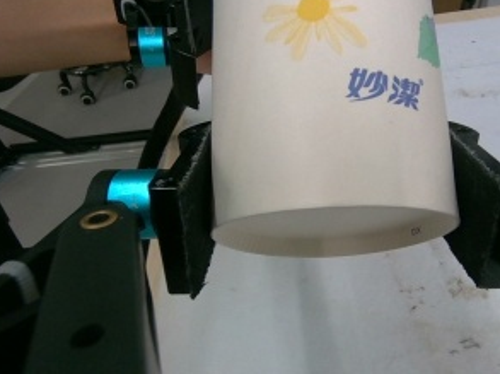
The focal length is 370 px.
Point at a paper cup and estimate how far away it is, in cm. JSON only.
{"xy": [333, 173], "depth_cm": 7.1}
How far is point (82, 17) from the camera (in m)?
0.258
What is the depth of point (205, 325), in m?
0.206
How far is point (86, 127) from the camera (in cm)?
163.2
